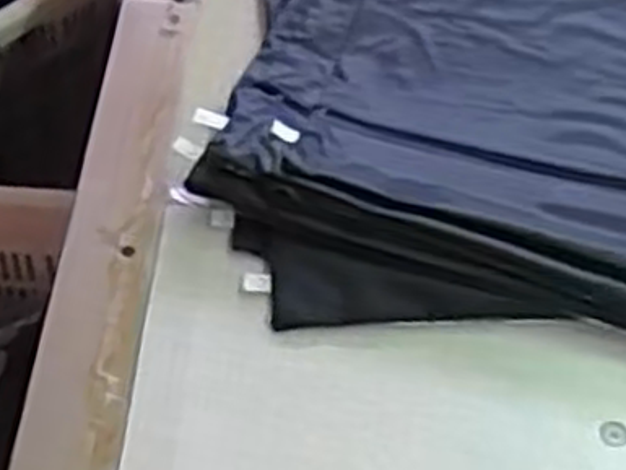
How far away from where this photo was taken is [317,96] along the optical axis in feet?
2.194

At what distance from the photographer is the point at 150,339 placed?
576mm

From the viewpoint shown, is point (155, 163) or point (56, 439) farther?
point (155, 163)

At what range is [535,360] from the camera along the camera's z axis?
0.584 metres

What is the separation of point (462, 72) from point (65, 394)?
1.015ft

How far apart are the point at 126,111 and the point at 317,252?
0.517ft

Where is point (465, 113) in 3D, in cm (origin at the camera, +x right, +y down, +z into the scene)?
(9.0, -7.2, 67.7)

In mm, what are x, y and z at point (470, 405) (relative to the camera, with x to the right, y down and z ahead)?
(78, 84, 569)

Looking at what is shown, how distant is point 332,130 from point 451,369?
0.506 feet

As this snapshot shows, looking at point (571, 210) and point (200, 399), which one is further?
point (571, 210)

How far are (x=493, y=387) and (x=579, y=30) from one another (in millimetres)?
273

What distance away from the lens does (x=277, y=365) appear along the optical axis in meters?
0.574

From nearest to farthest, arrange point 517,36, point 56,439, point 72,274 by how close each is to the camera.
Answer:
1. point 56,439
2. point 72,274
3. point 517,36

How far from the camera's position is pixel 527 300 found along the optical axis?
59.1 cm

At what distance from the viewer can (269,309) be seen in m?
0.595

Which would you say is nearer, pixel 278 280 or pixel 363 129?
pixel 278 280

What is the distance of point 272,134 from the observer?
62.6cm

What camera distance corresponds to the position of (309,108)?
0.658 m

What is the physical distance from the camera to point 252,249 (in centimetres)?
61.3

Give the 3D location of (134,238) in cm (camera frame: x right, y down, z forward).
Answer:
(-9.5, 0.2, 61.3)

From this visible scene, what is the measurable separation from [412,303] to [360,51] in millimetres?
187

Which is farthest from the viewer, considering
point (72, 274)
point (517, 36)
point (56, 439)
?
point (517, 36)

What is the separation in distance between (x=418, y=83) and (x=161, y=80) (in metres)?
0.156
